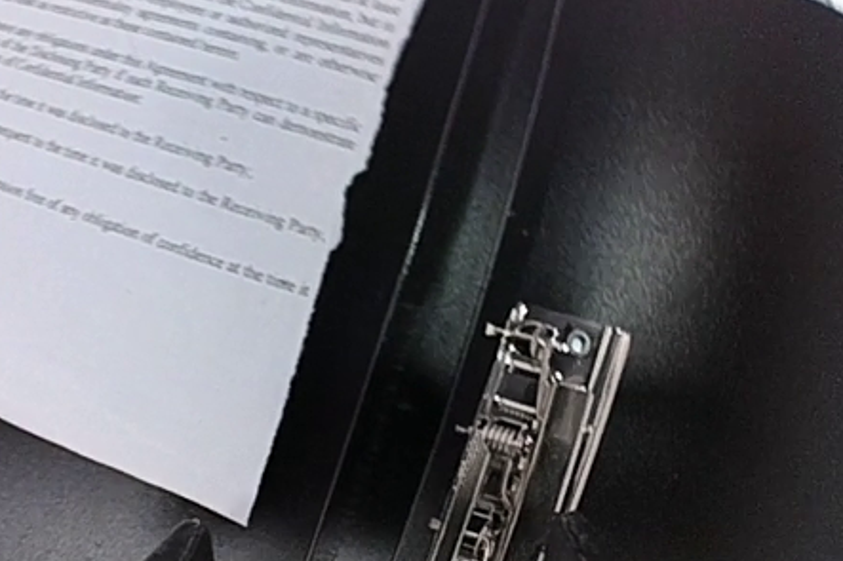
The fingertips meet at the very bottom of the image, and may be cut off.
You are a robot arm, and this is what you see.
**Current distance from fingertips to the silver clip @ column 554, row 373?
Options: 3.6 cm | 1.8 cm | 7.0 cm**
7.0 cm

